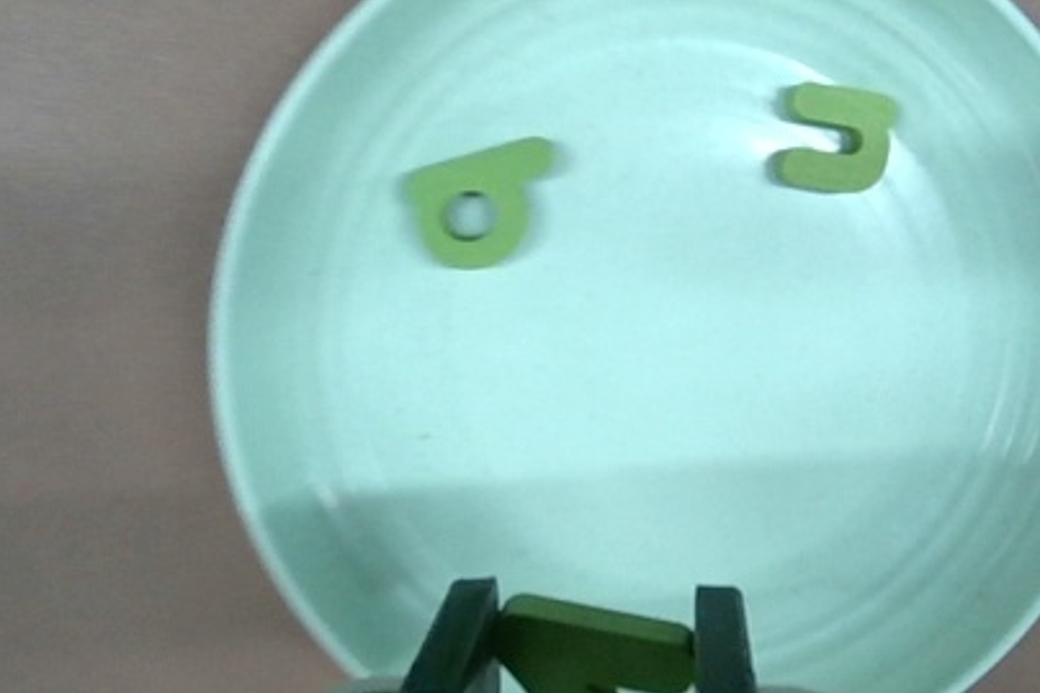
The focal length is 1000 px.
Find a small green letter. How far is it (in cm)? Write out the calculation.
Pixel: (469, 202)
Endpoints: (474, 152), (504, 256)
Size in the image = sqrt((504 - 474)^2 + (256 - 152)^2) = 108 px
Physical size ≈ 2.4 cm
Depth = focal length * physical size / size in the image = 1000 * 2.4 / 108 = 22.2 cm
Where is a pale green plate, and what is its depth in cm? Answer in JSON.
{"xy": [845, 408], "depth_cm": 24.0}
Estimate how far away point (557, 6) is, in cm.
21.1
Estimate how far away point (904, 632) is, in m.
0.239
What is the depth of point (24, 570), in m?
0.230
